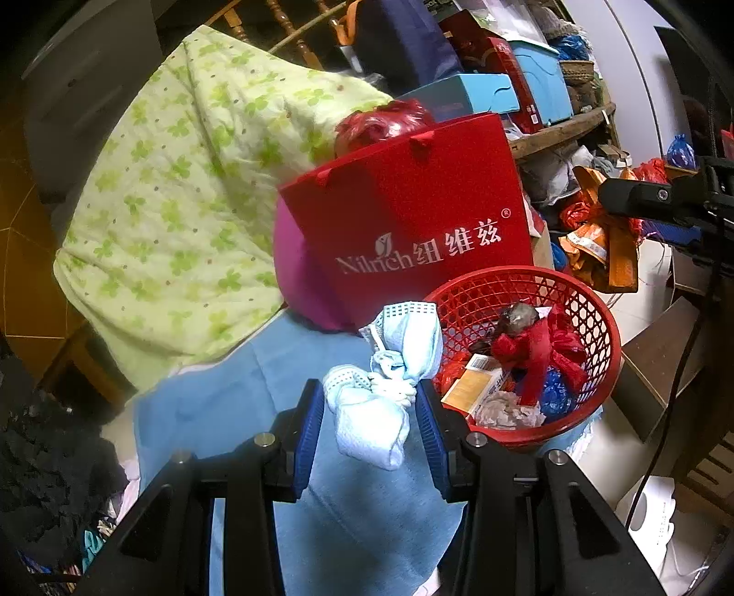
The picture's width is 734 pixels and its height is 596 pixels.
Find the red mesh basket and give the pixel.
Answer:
[592,312]

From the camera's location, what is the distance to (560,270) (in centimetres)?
96.8

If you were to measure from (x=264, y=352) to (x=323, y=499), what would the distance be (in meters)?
0.476

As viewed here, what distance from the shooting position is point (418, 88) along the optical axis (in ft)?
1.721

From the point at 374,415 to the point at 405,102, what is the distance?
0.587m

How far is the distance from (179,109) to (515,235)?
4.236ft

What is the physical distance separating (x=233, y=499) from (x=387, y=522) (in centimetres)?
29.6

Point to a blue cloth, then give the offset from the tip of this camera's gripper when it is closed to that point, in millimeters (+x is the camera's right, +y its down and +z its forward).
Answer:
(257, 404), offset (-231, 155, 415)

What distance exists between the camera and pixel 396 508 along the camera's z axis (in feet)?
0.898

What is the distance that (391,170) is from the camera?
298 mm

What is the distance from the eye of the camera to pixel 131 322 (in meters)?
0.798

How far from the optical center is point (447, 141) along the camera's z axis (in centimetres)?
27.0

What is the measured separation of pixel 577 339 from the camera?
0.843 ft

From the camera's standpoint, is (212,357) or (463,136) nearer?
(463,136)

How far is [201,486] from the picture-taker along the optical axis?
2.30 inches

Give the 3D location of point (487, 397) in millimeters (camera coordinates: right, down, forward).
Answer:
(124, 85, 260)

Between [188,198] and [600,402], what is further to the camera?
[188,198]

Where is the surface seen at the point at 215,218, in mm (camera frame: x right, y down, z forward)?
(-591, -374, 942)

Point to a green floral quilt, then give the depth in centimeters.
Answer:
(184, 206), 87.6 centimeters

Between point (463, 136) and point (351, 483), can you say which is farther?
point (351, 483)

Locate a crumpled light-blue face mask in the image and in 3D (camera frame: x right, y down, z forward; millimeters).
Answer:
[388, 367], at (9, 23, 120)

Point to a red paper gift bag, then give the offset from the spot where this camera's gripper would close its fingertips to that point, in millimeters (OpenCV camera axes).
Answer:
(413, 229), offset (61, -144, 218)
